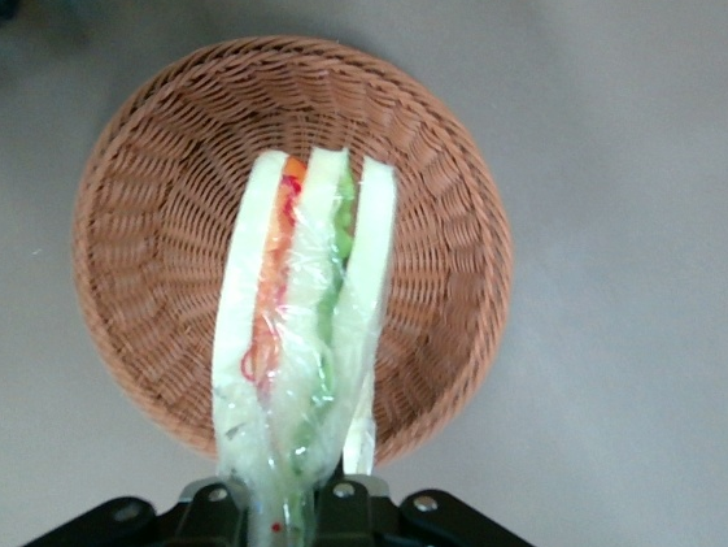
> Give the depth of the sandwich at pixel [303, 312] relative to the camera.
roughly 14 centimeters
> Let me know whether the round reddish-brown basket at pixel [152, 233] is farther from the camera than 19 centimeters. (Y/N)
Y
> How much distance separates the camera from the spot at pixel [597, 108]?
roughly 34 centimeters
